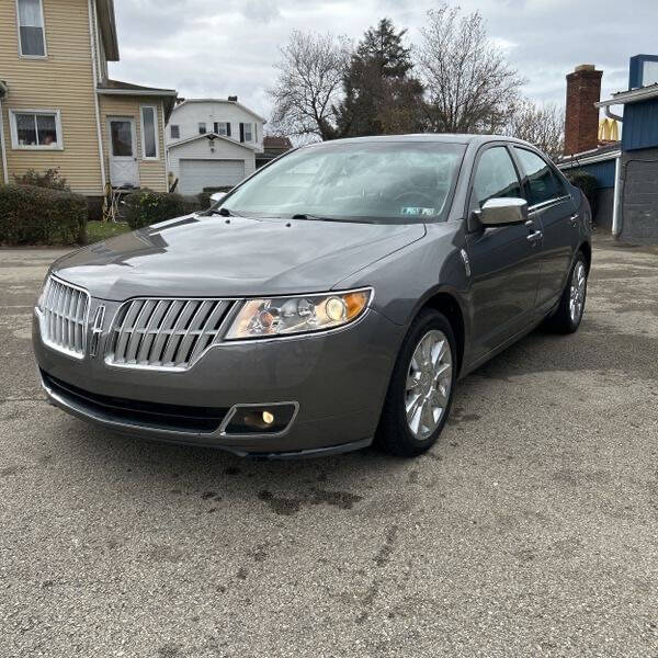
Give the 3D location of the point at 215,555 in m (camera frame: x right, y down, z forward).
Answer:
(-0.42, 0.85, 2.52)

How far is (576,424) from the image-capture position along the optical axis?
3.82 metres

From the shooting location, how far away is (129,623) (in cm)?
214

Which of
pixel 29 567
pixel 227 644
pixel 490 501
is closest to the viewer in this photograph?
pixel 227 644

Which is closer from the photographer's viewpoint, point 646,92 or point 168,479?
point 168,479

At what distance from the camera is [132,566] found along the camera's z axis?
8.01 ft

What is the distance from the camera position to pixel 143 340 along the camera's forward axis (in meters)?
2.72

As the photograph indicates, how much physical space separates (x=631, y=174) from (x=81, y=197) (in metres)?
12.1

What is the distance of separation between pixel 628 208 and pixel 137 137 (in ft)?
48.0

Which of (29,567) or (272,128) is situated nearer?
(29,567)

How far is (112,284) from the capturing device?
2.90 meters

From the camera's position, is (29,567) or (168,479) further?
(168,479)

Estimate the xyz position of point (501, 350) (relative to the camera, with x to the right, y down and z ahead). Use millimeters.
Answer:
(1125, 139, 4387)

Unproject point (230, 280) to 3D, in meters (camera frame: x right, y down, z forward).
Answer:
(-0.40, -0.20, 2.77)

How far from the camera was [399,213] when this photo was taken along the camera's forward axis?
3.71 meters

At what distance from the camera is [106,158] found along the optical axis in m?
21.1

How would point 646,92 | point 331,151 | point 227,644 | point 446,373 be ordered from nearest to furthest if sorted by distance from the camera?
1. point 227,644
2. point 446,373
3. point 331,151
4. point 646,92

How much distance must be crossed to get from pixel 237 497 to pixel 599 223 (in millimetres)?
18309

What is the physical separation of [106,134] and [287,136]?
32583 mm

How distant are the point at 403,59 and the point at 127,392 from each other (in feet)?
172

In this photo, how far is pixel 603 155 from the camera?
1834 centimetres

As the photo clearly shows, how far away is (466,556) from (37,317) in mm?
2341

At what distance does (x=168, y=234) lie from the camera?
3715 mm
